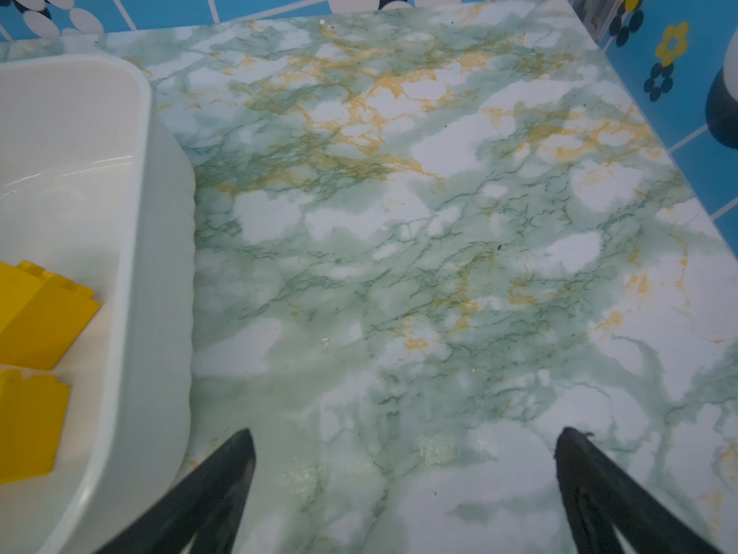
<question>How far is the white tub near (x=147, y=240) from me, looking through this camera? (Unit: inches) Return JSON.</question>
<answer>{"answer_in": 5.7}</answer>
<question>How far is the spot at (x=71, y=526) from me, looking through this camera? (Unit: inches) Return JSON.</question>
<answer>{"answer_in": 3.9}</answer>
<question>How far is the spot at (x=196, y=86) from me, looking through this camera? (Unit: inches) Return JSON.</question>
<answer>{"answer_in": 10.9}</answer>
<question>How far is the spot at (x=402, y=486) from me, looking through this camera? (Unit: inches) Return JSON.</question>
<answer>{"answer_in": 5.9}</answer>
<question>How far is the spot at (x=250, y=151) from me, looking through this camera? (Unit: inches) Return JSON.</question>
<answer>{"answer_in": 9.5}</answer>
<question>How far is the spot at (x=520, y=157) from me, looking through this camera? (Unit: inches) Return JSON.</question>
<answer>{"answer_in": 8.9}</answer>
